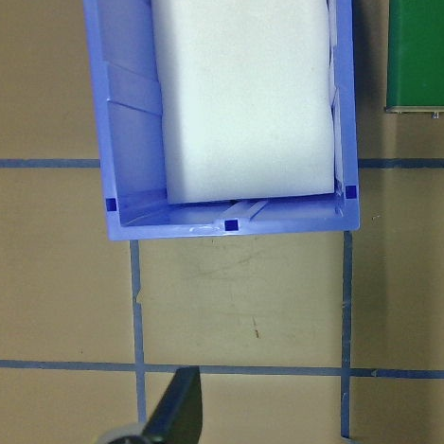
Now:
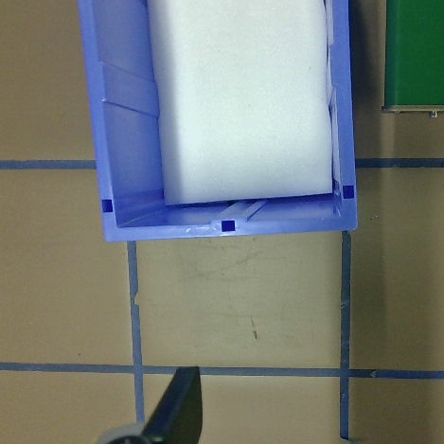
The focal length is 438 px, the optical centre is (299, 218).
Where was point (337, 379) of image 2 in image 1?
[338, 378]
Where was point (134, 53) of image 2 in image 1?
[138, 53]
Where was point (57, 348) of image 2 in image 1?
[59, 346]
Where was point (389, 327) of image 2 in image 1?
[390, 326]
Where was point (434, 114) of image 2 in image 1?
[435, 114]
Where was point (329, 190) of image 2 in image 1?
[331, 190]
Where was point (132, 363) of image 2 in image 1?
[133, 361]
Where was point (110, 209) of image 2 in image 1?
[114, 208]
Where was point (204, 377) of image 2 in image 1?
[204, 376]
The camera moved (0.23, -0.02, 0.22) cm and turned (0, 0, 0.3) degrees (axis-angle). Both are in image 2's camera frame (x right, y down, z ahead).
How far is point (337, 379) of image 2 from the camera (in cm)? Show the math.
Same point in image 1: (338, 378)
Lens distortion: small
Without the rotation = (338, 378) rotated by (0, 0, -0.3) degrees = (339, 378)
Parallax in x = 339 - 337 = 2 px, too small to triangulate
Depth: about 49.6 cm
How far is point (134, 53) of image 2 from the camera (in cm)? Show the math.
Same point in image 1: (138, 53)
Lens distortion: small
Without the rotation = (138, 53) rotated by (0, 0, -0.3) degrees = (137, 54)
Parallax in x = 137 - 134 = 3 px, too small to triangulate
Depth: about 39.2 cm
